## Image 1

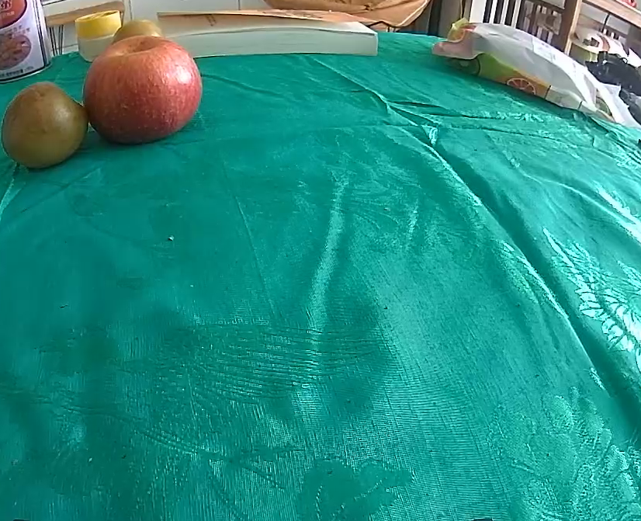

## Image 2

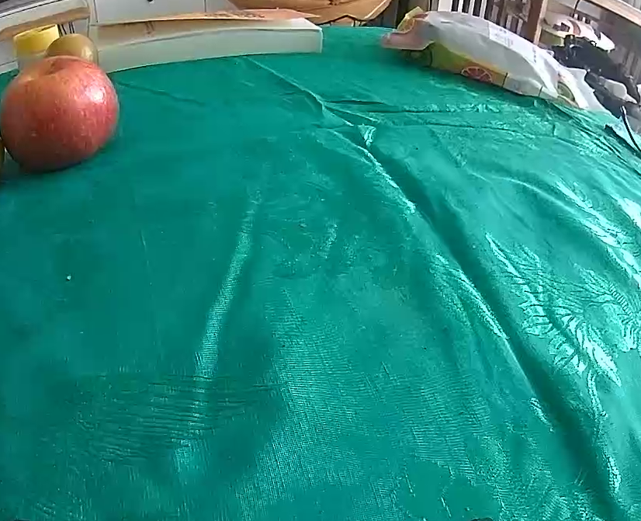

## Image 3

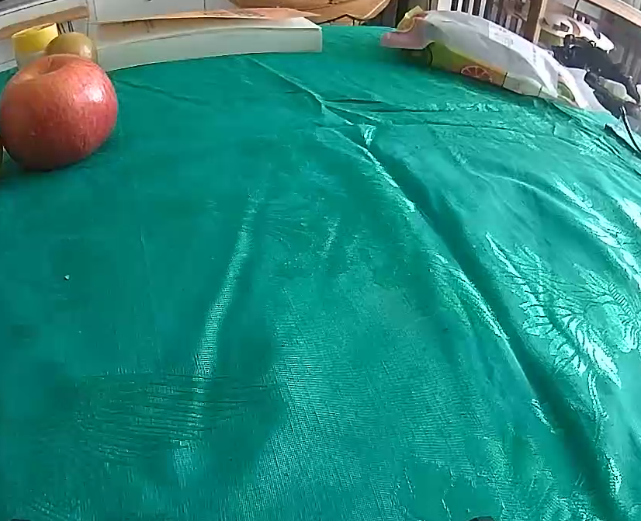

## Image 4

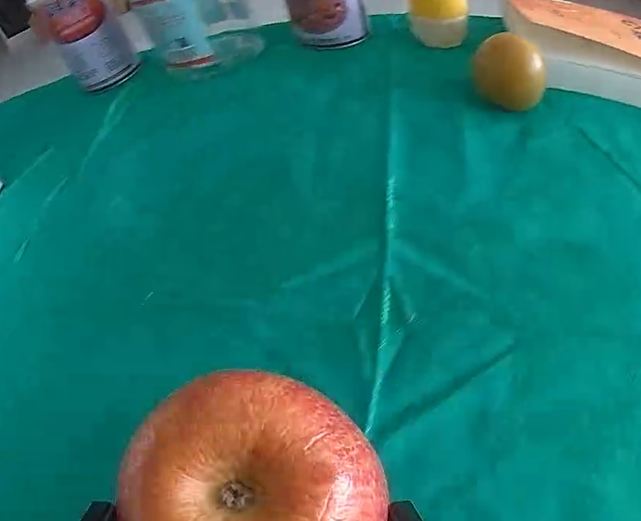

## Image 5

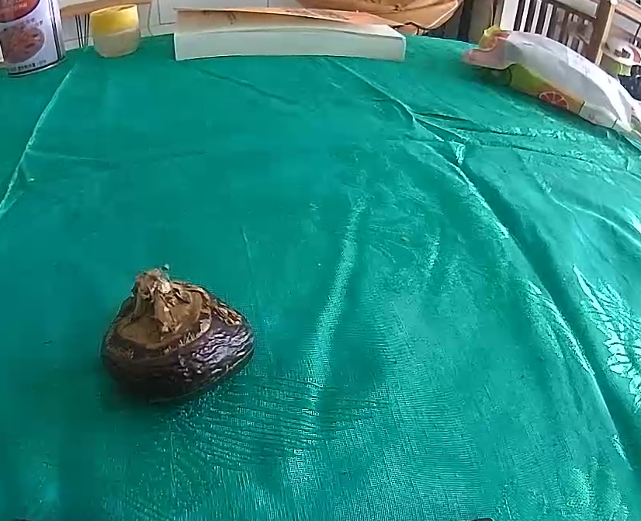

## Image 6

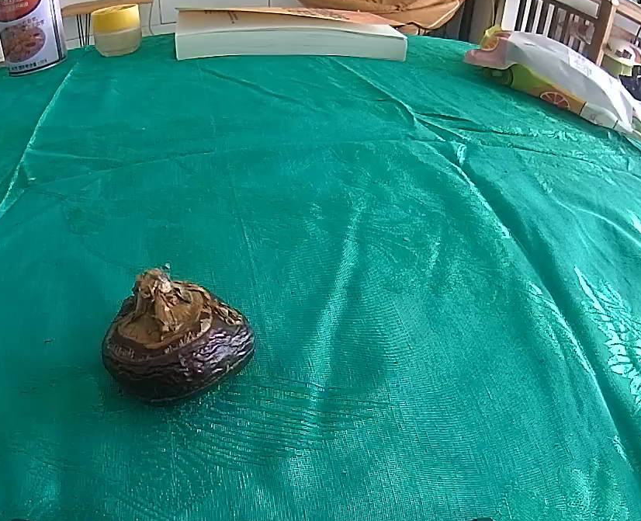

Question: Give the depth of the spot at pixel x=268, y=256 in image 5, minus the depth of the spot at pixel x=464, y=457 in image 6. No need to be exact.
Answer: 6 centimeters

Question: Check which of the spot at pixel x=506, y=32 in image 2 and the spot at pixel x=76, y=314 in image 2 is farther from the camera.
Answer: the spot at pixel x=506, y=32 in image 2

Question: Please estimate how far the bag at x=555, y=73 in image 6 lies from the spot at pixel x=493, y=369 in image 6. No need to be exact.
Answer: 36 centimeters

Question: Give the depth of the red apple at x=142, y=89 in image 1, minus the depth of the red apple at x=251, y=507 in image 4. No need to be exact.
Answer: 15 centimeters

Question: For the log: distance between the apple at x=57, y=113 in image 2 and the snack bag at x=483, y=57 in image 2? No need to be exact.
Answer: 35 centimeters

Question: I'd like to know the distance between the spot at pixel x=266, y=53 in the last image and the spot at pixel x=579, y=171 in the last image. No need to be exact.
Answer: 27 centimeters

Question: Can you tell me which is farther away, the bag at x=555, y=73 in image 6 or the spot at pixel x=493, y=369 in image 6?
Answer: the bag at x=555, y=73 in image 6

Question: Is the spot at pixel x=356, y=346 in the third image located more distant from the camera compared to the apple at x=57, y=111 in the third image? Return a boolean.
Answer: false

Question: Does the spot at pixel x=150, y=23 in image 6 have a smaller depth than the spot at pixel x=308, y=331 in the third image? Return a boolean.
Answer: false

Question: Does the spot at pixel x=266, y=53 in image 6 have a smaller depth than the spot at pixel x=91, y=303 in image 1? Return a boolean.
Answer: false

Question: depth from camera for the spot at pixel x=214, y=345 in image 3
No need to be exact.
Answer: 14 centimeters

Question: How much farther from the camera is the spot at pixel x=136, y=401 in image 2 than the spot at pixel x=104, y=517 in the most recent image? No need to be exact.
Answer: 3 centimeters

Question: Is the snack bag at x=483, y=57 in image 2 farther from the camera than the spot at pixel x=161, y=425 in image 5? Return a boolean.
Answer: true

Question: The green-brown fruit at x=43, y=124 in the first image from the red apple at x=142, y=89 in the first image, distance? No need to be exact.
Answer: 5 centimeters

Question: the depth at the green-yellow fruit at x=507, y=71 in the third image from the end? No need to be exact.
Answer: 26 centimeters

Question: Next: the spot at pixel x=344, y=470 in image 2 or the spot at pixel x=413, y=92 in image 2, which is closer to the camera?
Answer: the spot at pixel x=344, y=470 in image 2

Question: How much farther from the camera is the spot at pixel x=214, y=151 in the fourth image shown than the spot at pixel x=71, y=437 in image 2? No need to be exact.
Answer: 18 centimeters

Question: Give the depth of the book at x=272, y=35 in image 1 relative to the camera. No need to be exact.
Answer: 42 centimeters

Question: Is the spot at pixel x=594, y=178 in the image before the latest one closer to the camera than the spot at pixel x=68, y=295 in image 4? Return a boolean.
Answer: false

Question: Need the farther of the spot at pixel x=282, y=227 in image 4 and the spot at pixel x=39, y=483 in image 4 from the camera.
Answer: the spot at pixel x=282, y=227 in image 4

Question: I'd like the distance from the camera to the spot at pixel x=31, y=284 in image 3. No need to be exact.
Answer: 16 centimeters

